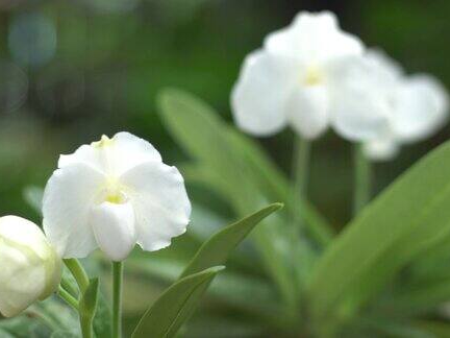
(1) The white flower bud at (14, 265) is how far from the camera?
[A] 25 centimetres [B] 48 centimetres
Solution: [B] 48 centimetres
